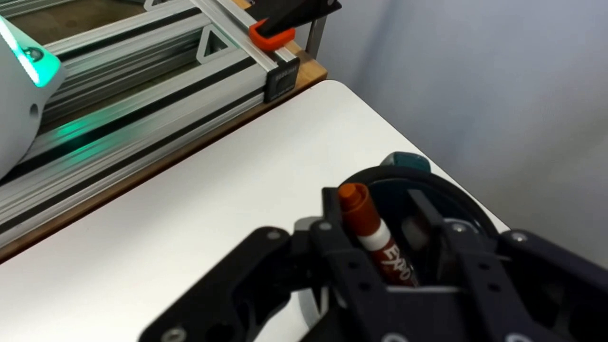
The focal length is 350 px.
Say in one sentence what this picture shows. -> A black robotic gripper is positioned around a reddish-brown marker over a dark round container on a white surface.
The spot at pixel (x=527, y=204): more than 59 centimetres from the lens or not? -> yep
Tell me the distance between the spot at pixel (x=359, y=215) and the marker at (x=375, y=232). Reply in plain English. -> I get 1.2 centimetres.
From the camera, how far is the spot at pixel (x=149, y=20)? Reply in plain English. -> About 29.6 centimetres from the camera.
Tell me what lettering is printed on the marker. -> The marker has "EXPO" printed on it in white letters.
how far past the marker at (x=375, y=232) is the orange-tipped clamp at (x=273, y=38), depth-wise
Reply in plain English. -> by 13.7 centimetres
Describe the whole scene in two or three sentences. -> A black gripper in the foreground is around a reddish-brown marker, with a dark round container beneath it on a white tabletop. Aluminum rails run along the upper left beside a white device with a glowing green light, and a black and orange clamp sits near the ends of the rails. A plain grayish wall fills the upper right.
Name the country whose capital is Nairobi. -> Nairobi is the capital of Kenya.
